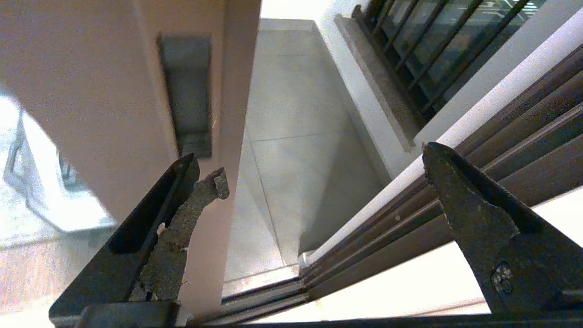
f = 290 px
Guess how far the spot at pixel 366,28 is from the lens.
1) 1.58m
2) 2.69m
1) 1.58m
